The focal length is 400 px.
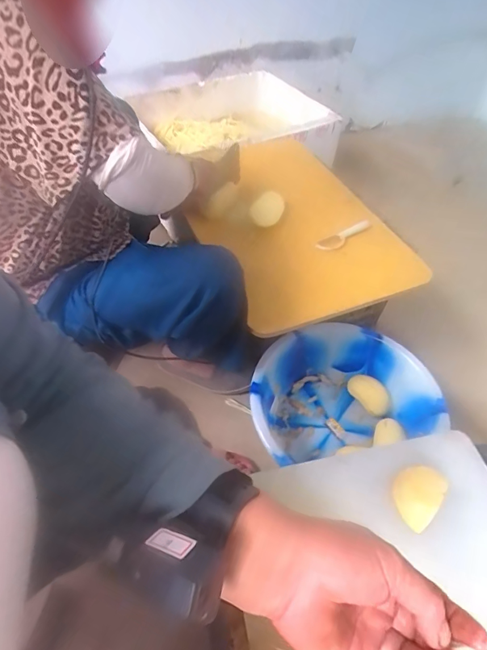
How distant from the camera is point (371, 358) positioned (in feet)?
2.88

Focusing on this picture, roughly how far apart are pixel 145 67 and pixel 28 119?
42.16 inches

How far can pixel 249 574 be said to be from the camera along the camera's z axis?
0.734ft

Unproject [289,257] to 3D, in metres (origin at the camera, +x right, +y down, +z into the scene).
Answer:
(0.100, -0.149, 0.876)

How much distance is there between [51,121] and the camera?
1.426 ft

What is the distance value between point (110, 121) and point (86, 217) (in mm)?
209

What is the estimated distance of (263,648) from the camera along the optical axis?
418 millimetres

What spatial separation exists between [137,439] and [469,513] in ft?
1.51

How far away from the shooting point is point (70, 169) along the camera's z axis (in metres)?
0.46

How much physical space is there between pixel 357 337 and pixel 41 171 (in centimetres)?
66.5

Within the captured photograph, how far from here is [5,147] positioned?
475 millimetres

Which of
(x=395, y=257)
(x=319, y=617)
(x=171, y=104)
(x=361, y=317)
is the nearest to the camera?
(x=319, y=617)

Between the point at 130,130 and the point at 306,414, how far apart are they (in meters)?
0.64

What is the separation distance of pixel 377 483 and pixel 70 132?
55.7 cm

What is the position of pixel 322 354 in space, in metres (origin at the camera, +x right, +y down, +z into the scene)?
(0.182, 0.068, 0.914)

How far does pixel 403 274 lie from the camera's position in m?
0.77

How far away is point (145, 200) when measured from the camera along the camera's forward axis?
1.610 ft

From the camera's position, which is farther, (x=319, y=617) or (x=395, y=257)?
(x=395, y=257)

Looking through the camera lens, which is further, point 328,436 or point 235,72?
point 235,72

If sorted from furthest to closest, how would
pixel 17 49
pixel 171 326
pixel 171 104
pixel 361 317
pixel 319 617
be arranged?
1. pixel 171 104
2. pixel 361 317
3. pixel 171 326
4. pixel 17 49
5. pixel 319 617

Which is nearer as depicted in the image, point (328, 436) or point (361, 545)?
point (361, 545)

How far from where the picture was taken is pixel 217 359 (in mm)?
834

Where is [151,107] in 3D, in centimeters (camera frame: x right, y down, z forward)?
(-29.9, -71.0, 130.1)
